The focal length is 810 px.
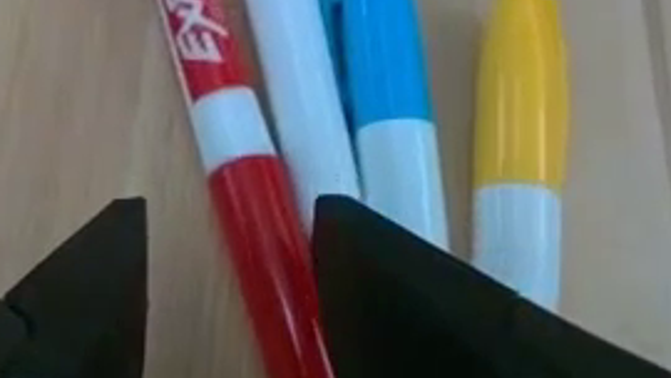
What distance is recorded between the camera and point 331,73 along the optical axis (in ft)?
0.42

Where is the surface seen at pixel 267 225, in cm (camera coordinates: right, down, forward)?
(-1.0, 0.5, 11.8)

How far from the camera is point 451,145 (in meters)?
0.14

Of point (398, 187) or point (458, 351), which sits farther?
point (398, 187)

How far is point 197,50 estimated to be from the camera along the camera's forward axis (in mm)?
124

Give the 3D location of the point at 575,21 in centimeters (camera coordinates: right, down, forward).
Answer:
(4.1, -3.0, 15.1)

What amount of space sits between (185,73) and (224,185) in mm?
20

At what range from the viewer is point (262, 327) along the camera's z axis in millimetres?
116

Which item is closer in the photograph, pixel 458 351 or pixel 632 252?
pixel 458 351

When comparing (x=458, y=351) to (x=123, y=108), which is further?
(x=123, y=108)

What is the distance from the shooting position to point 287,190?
12.1 centimetres

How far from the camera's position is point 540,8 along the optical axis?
0.14m

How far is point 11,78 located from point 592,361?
0.320 feet

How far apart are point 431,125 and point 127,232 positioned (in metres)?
0.06

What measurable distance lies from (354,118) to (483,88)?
0.075ft

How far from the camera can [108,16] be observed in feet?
0.44

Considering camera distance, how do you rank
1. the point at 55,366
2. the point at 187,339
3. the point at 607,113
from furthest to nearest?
the point at 607,113 → the point at 187,339 → the point at 55,366

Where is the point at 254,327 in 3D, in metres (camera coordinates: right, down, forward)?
(-0.012, 0.019, 0.118)

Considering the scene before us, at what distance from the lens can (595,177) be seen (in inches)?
5.54

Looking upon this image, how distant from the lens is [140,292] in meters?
0.09

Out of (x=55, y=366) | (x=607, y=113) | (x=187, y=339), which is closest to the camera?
(x=55, y=366)

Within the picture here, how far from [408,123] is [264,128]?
0.070 feet
